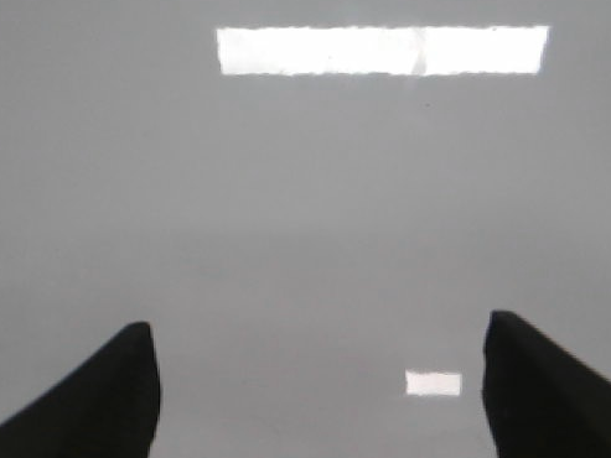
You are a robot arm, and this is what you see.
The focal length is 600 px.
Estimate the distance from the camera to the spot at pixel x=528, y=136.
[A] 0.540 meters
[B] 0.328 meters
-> [B]
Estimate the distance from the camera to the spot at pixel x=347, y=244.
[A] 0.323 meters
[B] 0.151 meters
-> [A]
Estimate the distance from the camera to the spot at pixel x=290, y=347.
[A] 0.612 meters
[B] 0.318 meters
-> [B]
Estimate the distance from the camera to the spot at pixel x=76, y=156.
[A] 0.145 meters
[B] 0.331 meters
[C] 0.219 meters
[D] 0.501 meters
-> [B]
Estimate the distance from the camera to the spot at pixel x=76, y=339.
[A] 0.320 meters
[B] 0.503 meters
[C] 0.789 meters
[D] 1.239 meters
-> [A]
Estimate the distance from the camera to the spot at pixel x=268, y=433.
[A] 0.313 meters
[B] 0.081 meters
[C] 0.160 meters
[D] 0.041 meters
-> [A]
